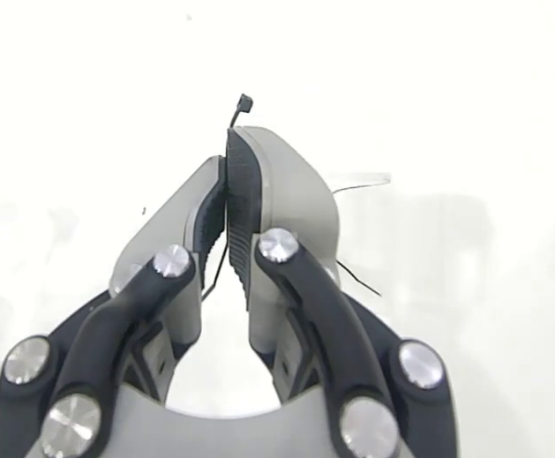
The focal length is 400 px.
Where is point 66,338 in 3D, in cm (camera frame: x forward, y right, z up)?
(7.5, -4.0, -2.0)

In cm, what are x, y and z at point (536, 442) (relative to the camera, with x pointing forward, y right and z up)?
(29.5, 15.3, -12.3)

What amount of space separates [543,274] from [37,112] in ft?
1.763

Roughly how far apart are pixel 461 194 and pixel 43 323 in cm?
46.9

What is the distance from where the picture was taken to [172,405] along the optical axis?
0.405 meters

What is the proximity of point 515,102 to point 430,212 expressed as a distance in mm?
90

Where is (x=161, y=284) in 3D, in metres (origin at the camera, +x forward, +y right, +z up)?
(0.081, -0.024, -0.011)

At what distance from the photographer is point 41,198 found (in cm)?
46.1

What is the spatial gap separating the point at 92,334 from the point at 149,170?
347 millimetres

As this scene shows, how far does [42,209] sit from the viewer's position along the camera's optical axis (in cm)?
46.3

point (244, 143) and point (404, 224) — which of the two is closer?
point (244, 143)

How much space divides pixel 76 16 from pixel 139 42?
0.398ft

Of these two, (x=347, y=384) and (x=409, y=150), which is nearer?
(x=347, y=384)

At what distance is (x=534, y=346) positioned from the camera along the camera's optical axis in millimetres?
288

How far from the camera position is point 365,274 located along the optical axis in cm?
32.1

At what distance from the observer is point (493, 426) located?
303 mm

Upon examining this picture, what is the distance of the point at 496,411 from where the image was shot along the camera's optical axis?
301mm

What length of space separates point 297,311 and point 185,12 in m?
0.375

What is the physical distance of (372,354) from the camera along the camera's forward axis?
0.249 feet

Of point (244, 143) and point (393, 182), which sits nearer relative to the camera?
point (244, 143)

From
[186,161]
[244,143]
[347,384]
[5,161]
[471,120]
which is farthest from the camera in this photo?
[5,161]

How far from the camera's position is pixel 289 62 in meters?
0.323

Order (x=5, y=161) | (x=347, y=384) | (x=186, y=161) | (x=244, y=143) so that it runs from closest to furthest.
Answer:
(x=347, y=384), (x=244, y=143), (x=186, y=161), (x=5, y=161)
